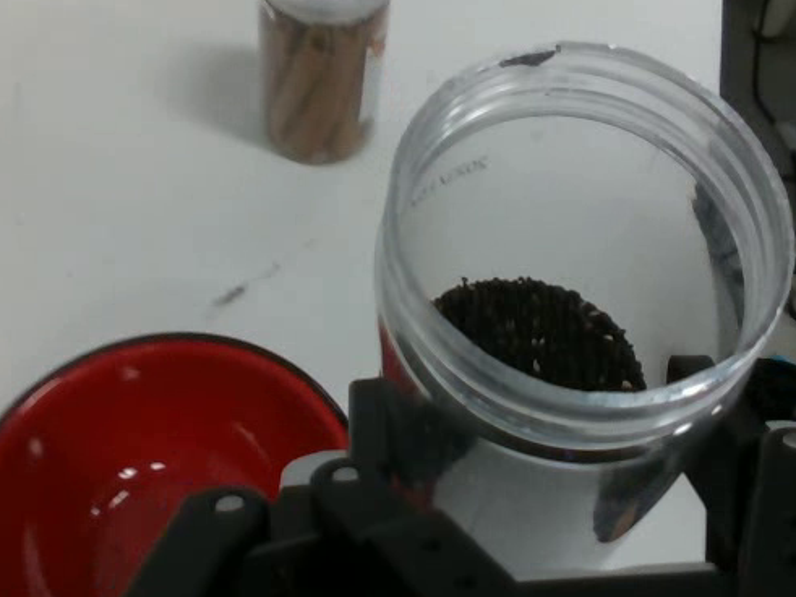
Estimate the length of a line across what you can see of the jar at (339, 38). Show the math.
Real span ≈ 6.1 cm
Edge pixels: (260, 38), (385, 38)
Apparent span = 385 - 260 = 125 px
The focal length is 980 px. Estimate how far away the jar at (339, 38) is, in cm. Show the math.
Distance from the camera = focal length * real span / apparent span = 980 * 6.1 / 125 = 47.8 cm
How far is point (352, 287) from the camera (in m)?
0.491
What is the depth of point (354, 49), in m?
0.457
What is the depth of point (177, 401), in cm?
41.4
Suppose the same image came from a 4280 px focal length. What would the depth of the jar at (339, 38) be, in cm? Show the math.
Distance from the camera = focal length * real span / apparent span = 4280 * 6.1 / 125 = 208.9 cm
